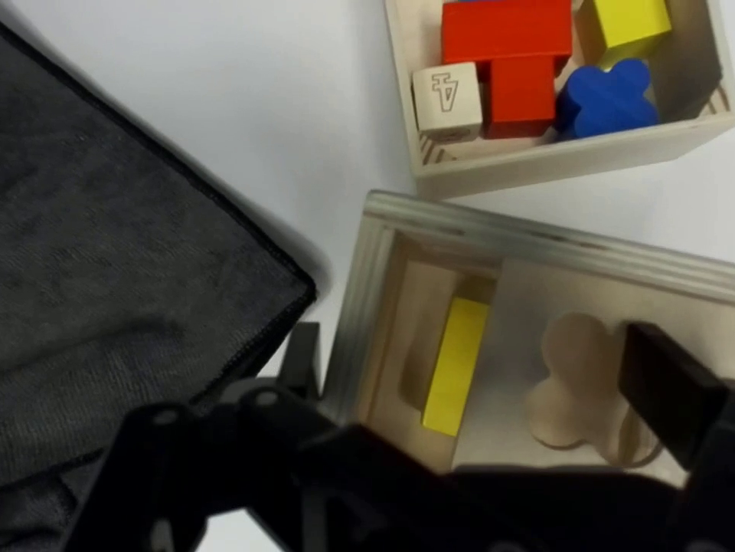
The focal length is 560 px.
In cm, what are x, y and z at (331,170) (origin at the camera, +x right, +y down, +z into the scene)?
(-1.9, -5.6, 30.0)

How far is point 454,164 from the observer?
0.760 ft

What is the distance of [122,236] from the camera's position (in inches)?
11.91

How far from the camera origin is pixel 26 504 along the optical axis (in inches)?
11.59

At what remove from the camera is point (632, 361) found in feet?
0.505

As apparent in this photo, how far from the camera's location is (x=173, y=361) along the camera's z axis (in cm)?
27.8

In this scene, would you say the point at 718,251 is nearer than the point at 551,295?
No

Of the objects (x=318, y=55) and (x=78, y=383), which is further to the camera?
(x=318, y=55)

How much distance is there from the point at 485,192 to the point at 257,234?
117mm

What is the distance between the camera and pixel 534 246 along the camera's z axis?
157 millimetres

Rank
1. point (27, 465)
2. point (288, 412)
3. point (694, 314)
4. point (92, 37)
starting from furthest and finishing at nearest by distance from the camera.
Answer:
point (92, 37)
point (27, 465)
point (694, 314)
point (288, 412)

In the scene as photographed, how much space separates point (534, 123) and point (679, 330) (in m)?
0.142

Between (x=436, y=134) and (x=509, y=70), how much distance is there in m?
0.044

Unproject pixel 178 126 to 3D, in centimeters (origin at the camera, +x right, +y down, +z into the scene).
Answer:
(-10.4, -8.2, 30.9)

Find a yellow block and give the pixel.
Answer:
(455,369)

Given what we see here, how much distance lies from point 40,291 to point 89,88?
116 millimetres

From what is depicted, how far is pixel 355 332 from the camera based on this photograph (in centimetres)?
16.6

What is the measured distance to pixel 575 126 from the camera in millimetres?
248
